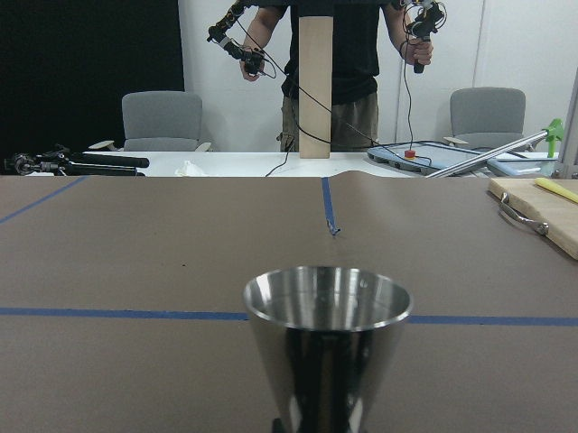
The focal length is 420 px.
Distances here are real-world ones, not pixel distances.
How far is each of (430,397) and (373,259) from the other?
0.585 ft

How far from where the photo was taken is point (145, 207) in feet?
1.848

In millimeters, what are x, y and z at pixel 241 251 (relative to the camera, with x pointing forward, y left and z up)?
(431, 49, -33)

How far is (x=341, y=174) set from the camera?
680mm

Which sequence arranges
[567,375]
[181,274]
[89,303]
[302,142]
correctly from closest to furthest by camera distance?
[567,375]
[89,303]
[181,274]
[302,142]

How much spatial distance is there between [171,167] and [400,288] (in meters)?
1.066

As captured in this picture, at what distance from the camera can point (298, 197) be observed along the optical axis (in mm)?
598

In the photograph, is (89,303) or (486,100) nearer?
(89,303)

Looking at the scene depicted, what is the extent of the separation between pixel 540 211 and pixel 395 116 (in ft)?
7.034

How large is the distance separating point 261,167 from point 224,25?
50.1 centimetres

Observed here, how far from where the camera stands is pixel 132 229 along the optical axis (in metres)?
0.489

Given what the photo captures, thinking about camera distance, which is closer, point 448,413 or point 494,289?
point 448,413

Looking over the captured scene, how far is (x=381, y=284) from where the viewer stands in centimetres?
22.7

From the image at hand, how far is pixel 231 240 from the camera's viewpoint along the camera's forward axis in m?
0.458

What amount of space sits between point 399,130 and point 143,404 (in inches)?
98.27

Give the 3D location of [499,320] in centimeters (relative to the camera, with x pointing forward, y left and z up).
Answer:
(31.4, -15.8, -7.6)

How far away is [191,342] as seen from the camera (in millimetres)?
294

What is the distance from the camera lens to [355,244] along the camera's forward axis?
442mm

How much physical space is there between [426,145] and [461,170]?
0.285 m

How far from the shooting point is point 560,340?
0.291 m

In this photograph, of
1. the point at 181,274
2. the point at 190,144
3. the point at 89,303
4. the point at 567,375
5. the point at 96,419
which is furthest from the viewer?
the point at 190,144

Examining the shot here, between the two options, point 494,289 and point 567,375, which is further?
point 494,289

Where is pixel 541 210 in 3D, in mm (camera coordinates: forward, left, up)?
(478, -287, 9)
